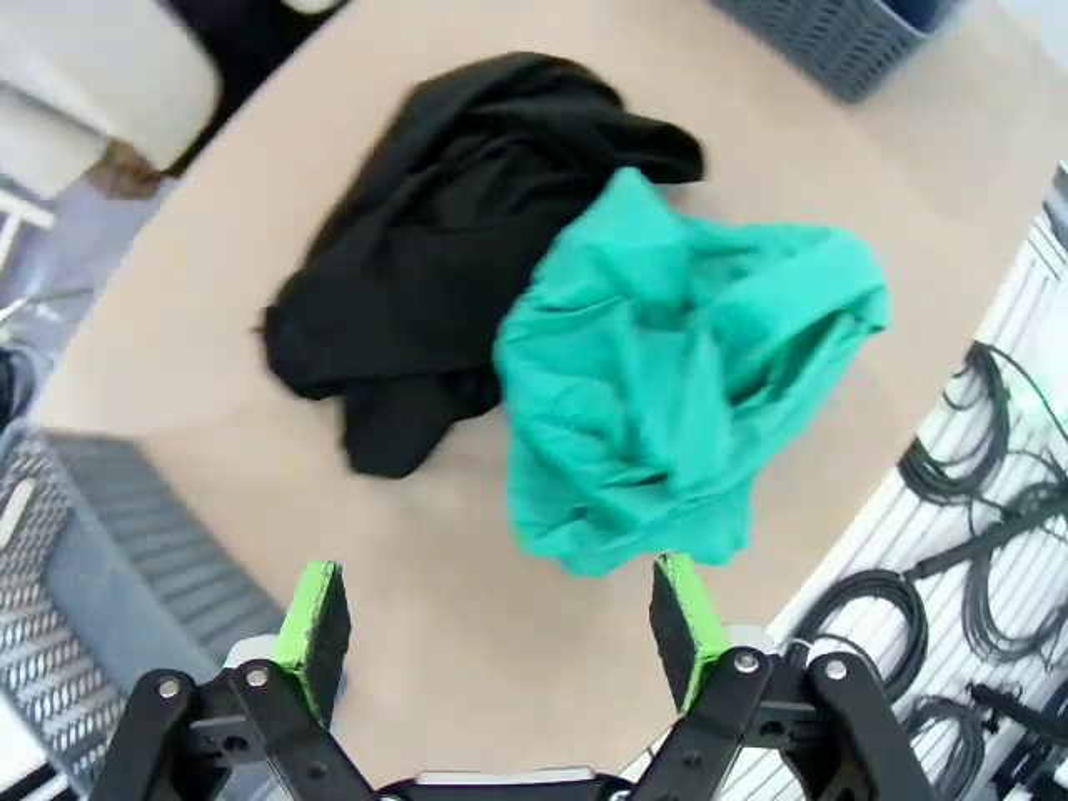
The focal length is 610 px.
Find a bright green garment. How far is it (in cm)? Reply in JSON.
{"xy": [673, 342], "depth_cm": 28.7}
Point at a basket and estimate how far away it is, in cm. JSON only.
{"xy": [846, 42], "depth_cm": 35.1}
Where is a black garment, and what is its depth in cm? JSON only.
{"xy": [503, 146], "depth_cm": 35.3}
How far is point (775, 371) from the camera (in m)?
0.297
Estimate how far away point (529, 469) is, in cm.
36.0
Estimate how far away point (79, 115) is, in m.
0.437
